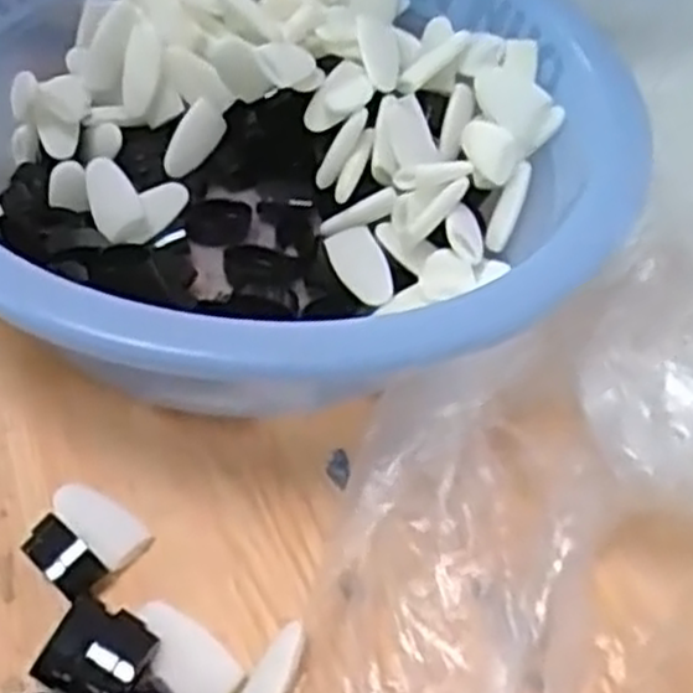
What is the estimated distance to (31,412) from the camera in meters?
0.41

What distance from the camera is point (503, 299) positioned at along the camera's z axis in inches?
13.66

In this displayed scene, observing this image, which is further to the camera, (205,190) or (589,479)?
(205,190)

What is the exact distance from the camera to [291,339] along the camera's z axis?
1.053ft

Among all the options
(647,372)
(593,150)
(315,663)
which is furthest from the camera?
(593,150)

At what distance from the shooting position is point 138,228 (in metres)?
0.45

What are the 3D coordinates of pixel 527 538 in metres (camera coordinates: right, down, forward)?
(0.067, 0.072, 0.377)

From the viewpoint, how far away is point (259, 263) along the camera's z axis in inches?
18.62

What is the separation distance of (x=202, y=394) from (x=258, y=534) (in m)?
0.06

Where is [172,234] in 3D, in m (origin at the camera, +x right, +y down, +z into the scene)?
(-0.089, -0.057, 0.480)

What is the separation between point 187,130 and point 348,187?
9.7 cm

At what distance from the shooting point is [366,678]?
0.36 metres

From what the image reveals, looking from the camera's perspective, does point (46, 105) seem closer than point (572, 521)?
No

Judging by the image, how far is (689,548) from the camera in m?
0.41

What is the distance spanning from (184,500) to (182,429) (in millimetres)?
33

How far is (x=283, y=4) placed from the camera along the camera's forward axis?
508 millimetres

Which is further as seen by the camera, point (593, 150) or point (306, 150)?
point (306, 150)

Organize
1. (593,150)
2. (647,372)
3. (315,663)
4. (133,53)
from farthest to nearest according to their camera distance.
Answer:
1. (133,53)
2. (593,150)
3. (647,372)
4. (315,663)

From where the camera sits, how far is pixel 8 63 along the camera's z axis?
498 mm

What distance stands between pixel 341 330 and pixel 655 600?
182mm

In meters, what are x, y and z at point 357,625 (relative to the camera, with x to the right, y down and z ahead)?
(0.003, 0.104, 0.370)

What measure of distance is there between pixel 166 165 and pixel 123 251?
0.09m

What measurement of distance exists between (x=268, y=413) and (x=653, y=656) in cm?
17.3
